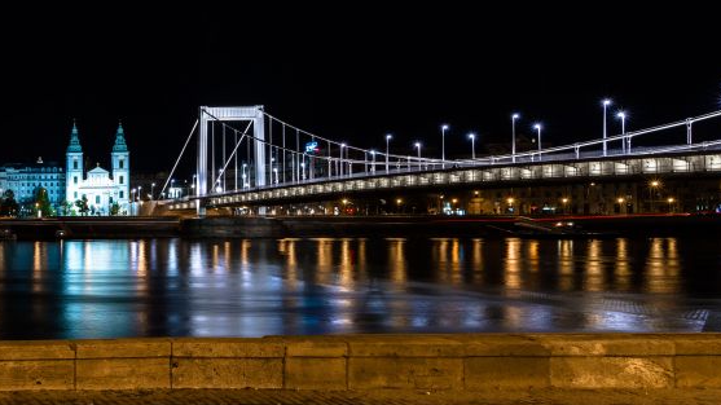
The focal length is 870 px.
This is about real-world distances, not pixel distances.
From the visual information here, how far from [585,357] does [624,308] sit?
9680 millimetres

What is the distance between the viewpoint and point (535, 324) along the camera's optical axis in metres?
15.3

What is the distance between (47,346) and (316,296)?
12.0 metres

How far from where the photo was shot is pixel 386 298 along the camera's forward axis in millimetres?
19698

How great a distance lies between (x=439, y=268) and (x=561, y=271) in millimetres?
4045

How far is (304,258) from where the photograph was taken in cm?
3617

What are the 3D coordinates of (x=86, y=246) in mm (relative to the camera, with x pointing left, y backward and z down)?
(15859, -50156, 2544)

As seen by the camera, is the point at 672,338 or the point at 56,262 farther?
the point at 56,262

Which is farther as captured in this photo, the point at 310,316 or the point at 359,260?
the point at 359,260

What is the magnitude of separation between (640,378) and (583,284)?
1516 centimetres

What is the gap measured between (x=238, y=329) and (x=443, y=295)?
7.06 m

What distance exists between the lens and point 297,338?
28.4 feet

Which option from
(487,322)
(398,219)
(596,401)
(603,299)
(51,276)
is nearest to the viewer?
(596,401)

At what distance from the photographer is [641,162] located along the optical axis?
67.1m

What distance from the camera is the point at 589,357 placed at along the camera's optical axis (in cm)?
840

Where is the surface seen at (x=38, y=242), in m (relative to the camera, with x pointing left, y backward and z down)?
(20.82, -56.06, 2.59)

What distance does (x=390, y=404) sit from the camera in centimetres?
803

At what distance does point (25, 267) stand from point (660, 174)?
47.6 metres

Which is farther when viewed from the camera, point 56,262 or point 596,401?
point 56,262

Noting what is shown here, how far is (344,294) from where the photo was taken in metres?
20.6

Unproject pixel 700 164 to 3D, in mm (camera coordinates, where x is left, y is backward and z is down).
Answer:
(-25056, -63882, -2762)

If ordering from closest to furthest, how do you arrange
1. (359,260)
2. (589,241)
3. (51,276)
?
1. (51,276)
2. (359,260)
3. (589,241)

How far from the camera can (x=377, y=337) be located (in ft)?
28.6
